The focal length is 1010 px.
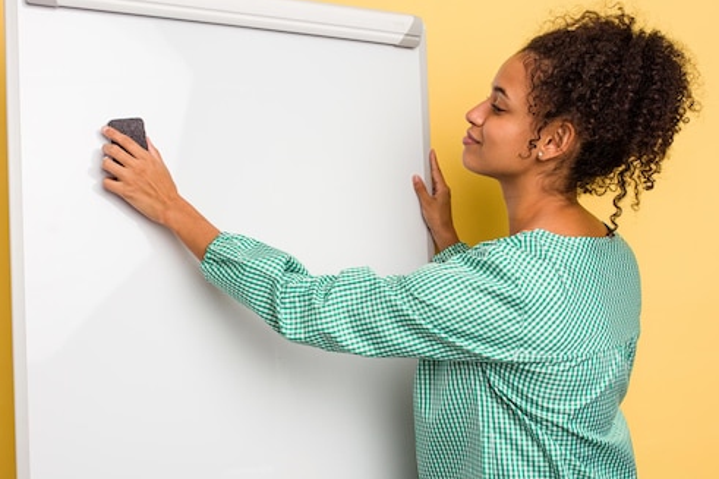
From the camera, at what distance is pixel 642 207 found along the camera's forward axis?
203cm

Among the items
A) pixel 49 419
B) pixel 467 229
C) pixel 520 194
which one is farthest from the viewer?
pixel 467 229

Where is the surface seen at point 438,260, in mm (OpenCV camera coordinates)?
(119, 31, 1519)

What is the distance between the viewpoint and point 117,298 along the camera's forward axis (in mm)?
1264

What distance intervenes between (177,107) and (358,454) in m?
0.54

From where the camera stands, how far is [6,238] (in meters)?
1.49

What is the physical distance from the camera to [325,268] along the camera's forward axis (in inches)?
56.5

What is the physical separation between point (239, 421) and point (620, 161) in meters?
0.63

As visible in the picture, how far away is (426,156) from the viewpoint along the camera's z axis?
156 cm

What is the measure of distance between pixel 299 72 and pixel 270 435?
507mm

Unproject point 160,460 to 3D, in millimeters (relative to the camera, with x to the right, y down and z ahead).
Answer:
(-251, 279, 1272)

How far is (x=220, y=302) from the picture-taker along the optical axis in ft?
4.36

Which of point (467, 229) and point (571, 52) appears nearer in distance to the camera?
point (571, 52)

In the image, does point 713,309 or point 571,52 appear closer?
point 571,52

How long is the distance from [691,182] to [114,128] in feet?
4.15

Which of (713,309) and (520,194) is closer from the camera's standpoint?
(520,194)

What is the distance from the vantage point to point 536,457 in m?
1.29

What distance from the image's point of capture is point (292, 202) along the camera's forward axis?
4.63 feet

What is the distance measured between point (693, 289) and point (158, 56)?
125 cm

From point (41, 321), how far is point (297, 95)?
47 cm

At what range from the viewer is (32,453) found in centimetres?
120

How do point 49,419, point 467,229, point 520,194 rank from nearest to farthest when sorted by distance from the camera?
point 49,419, point 520,194, point 467,229

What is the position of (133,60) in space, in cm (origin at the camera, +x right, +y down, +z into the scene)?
(-29, -23, 130)
